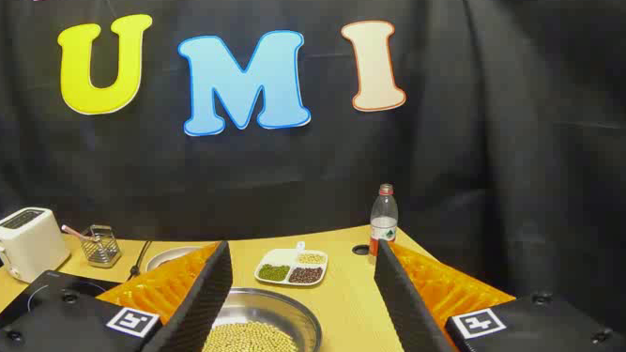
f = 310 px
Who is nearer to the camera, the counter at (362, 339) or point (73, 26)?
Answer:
the counter at (362, 339)
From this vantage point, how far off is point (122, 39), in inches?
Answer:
approx. 25.0in
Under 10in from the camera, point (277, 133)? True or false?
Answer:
false
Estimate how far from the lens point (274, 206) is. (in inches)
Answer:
approx. 34.9in
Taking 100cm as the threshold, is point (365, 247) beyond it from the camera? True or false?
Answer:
false
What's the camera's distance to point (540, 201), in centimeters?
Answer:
approx. 63.9cm
